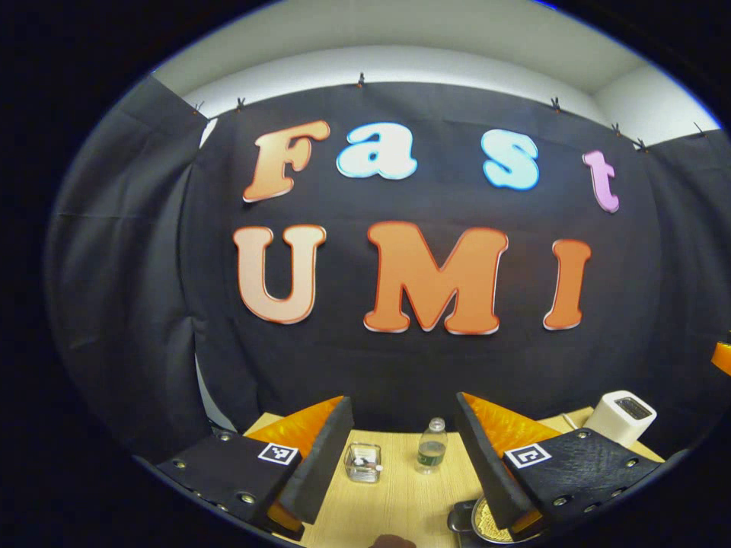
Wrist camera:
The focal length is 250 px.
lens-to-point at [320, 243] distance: 42.2 centimeters
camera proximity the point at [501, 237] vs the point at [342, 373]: the point at [501, 237]
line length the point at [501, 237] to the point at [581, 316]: 28.6 centimeters
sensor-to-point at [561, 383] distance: 38.6 centimeters
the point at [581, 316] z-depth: 36.2 centimeters
